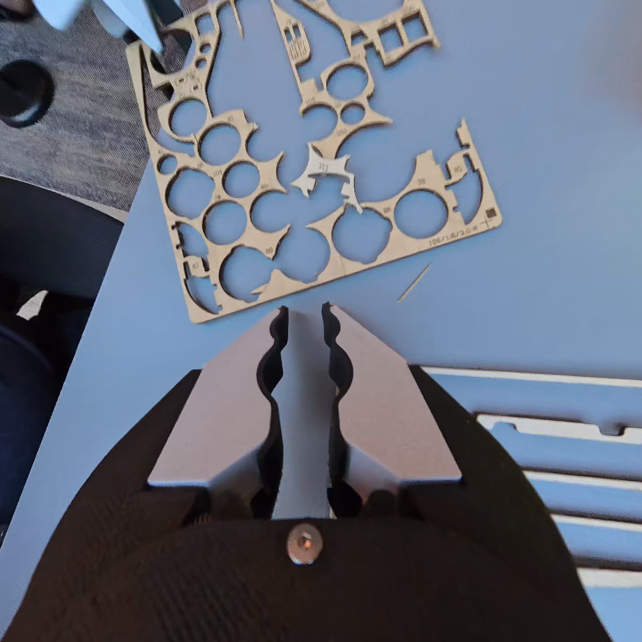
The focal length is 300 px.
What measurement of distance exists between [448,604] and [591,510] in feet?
0.46

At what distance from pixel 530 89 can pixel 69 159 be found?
1413 mm

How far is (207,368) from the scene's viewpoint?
93 mm

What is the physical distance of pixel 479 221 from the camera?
15.3 cm

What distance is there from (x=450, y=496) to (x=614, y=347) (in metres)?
0.14

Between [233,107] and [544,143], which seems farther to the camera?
[233,107]

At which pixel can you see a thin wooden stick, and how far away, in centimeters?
(413, 284), 15.5 centimeters

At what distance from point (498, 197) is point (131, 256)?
0.664ft

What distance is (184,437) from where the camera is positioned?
7.0 cm

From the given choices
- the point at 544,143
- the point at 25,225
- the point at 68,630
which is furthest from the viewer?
the point at 25,225

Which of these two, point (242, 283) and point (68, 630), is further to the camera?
point (242, 283)

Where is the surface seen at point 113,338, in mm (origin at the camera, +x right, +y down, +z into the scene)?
(-124, 11, 172)

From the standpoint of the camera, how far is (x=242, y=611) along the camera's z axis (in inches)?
1.59

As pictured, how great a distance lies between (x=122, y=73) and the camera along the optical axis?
1063mm

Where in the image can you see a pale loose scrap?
(323, 169)

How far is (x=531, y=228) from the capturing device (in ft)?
0.50

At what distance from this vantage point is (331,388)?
0.15m

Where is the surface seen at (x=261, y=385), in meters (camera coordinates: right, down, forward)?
(-0.018, 0.019, 0.087)

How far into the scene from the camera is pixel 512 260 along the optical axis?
0.15 m
